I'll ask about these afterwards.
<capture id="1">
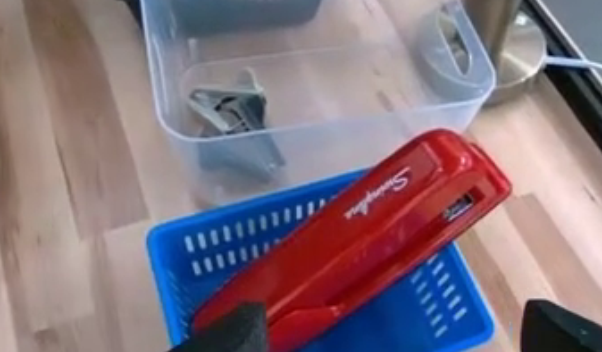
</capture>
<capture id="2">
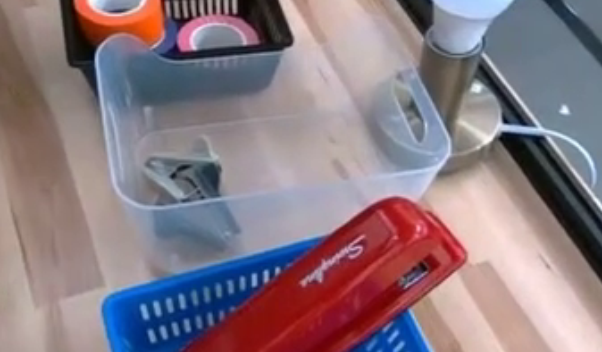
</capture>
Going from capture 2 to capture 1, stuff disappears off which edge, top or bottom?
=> top
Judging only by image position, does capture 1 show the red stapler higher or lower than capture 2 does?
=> higher
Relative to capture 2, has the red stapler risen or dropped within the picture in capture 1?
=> risen
